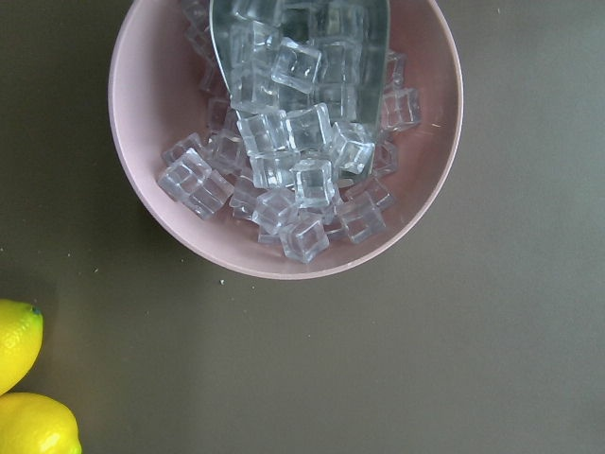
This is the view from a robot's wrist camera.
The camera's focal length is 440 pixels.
| estimated depth of point <501, 236> | 14.3 inches |
| estimated depth of point <396, 190> | 11.7 inches |
| range to point <167, 98> | 11.5 inches |
| viewer distance to point <550, 49> | 13.7 inches |
| Euclidean distance point <477, 185> to point <571, 28> | 5.7 inches |
| point <244, 134> vs point <571, 28> farther | Point <571, 28> |
| depth reading for point <477, 185> | 14.1 inches |
